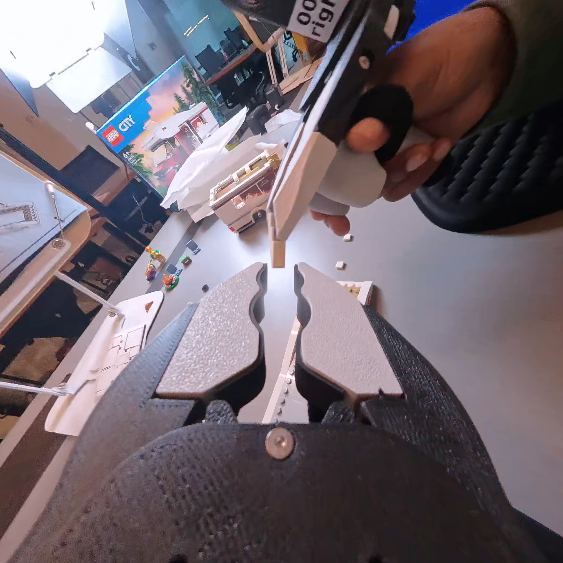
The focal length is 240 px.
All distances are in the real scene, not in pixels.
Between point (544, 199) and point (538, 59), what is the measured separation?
0.096 m

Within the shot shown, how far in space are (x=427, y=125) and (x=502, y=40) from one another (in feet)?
0.161

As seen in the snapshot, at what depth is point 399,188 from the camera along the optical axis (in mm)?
169

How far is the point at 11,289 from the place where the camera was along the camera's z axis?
10.61 inches

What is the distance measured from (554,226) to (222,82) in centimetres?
385.4

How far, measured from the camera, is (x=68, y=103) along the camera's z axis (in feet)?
1.666

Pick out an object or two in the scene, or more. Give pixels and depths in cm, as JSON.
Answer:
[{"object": "toy box", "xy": [158, 122], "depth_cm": 54.6}]

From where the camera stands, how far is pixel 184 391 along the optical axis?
0.064m

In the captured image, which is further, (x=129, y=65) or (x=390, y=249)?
(x=129, y=65)

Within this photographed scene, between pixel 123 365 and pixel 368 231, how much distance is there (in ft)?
1.268

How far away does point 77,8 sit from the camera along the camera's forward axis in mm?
465

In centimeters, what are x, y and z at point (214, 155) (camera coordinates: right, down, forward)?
(-13.3, -25.1, 47.0)

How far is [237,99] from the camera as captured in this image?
325.6 centimetres

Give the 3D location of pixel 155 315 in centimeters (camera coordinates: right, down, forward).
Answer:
(-20.9, 5.6, 39.3)

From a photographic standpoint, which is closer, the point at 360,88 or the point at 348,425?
the point at 348,425

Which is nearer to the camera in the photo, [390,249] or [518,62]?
[518,62]

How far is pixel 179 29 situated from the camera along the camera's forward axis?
4.482 metres

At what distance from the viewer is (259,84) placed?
10.501ft
